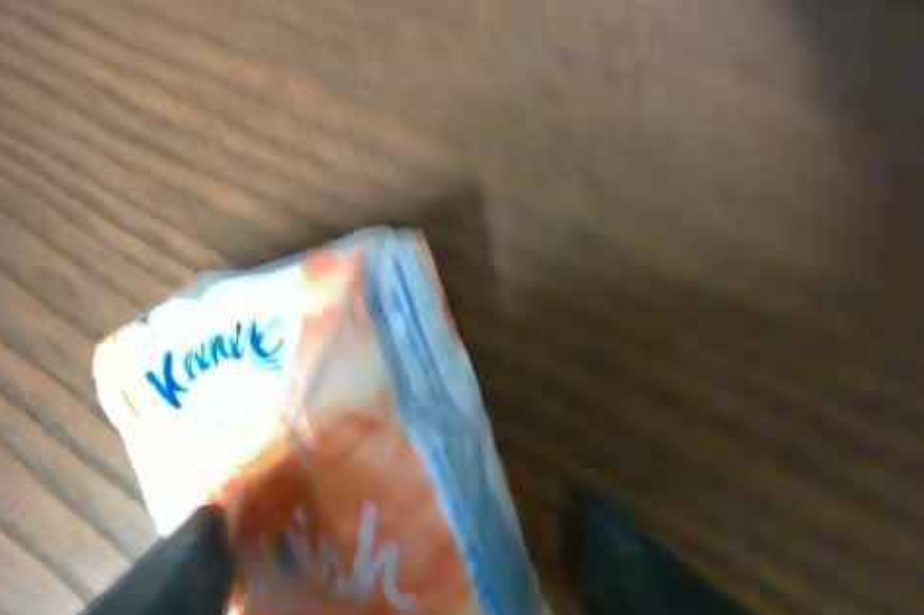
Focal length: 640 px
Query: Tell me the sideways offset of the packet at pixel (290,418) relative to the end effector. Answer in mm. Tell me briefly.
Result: Something like 12 mm to the left.
